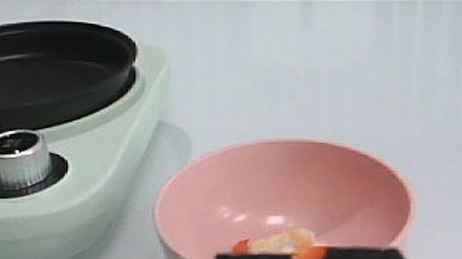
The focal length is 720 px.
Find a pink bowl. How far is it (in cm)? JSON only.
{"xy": [255, 190], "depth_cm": 41.8}
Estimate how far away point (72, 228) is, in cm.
37.5
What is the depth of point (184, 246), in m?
0.363
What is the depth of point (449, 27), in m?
0.795
